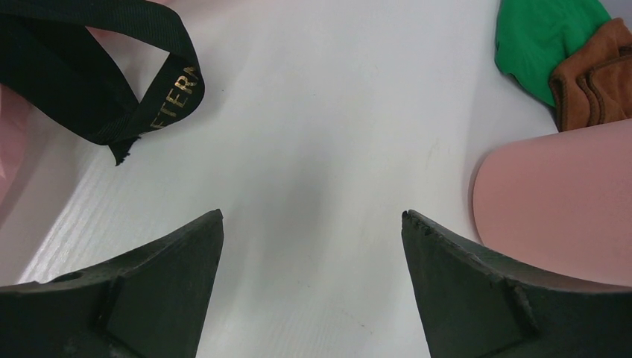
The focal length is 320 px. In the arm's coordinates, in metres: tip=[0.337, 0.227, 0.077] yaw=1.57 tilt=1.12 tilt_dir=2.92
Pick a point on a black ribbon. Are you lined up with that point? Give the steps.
Black ribbon: pixel (59, 70)
Spot straight below the gripper: (270, 223)
Gap right in the image ≈ -0.115 m
Gap up in the image ≈ 0.071 m
Image right, in the arm's axes = (cos(yaw), sin(yaw)) = (cos(1.57), sin(1.57)) = (0.001, 1.000)
Image up, in the arm's axes = (-sin(yaw), cos(yaw)) = (-1.000, 0.001)
Move = gap right × image right + gap up × image up = -0.115 × (0.001, 1.000) + 0.071 × (-1.000, 0.001) = (-0.071, -0.115) m
Goal = tip + move = (0.337, 0.227) + (-0.071, -0.115) = (0.266, 0.112) m
Length of the move = √((-0.071)² + (-0.115)²) = 0.135 m
Lined up (within 0.02 m)? 0.135 ≥ 0.02, so no
